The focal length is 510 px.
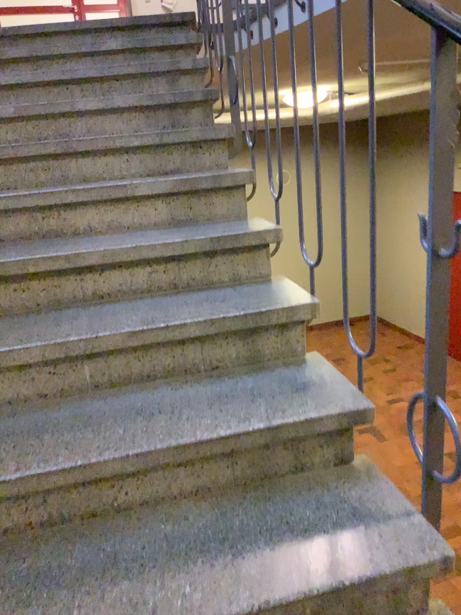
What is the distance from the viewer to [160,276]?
1616mm

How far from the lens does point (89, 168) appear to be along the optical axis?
2084 mm

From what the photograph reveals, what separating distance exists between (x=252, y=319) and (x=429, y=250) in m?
0.56

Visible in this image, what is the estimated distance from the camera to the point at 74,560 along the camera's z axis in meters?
1.02

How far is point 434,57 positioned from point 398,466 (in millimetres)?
857

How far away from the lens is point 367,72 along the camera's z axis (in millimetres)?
1328

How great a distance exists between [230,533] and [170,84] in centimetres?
201

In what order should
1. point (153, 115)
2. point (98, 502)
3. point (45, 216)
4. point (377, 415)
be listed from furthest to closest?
point (153, 115) → point (45, 216) → point (377, 415) → point (98, 502)

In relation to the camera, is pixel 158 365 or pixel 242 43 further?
pixel 242 43

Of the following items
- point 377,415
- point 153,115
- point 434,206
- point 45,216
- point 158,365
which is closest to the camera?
point 434,206

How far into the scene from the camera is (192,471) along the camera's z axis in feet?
3.82

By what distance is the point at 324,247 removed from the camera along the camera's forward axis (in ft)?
4.58

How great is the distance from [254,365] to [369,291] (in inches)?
15.4

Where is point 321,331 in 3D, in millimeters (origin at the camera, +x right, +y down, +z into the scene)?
(274, 91, 1521)

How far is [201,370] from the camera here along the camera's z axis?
1.41 m

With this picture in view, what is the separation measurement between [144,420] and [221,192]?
0.98 meters

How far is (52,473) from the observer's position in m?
1.06

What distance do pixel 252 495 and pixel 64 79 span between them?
7.26 ft

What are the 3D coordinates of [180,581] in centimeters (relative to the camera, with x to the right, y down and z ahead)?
(-9, 52, 95)

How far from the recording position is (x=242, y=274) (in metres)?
1.67

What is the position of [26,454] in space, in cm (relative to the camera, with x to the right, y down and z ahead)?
(-44, 33, 110)

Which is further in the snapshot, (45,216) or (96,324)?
(45,216)

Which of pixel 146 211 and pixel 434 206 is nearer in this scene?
pixel 434 206
